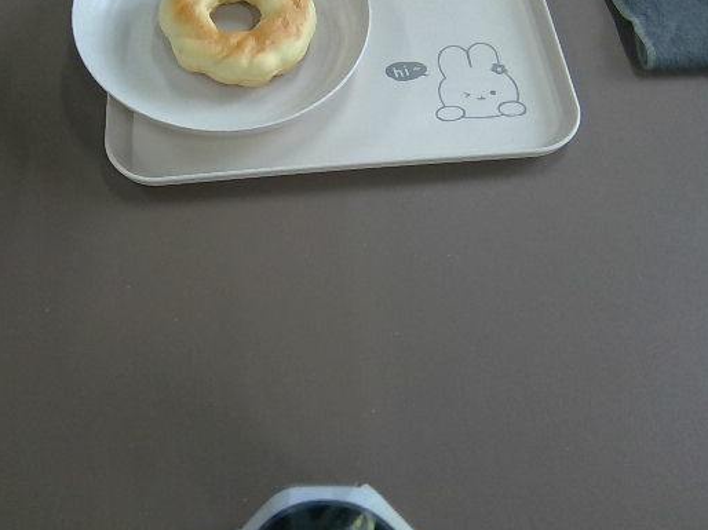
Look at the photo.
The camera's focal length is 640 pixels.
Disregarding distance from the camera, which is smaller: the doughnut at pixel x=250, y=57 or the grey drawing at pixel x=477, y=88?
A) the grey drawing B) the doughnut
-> A
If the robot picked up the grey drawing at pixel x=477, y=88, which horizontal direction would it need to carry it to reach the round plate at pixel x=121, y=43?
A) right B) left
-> B
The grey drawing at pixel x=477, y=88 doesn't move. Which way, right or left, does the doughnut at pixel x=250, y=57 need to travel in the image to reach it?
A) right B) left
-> A
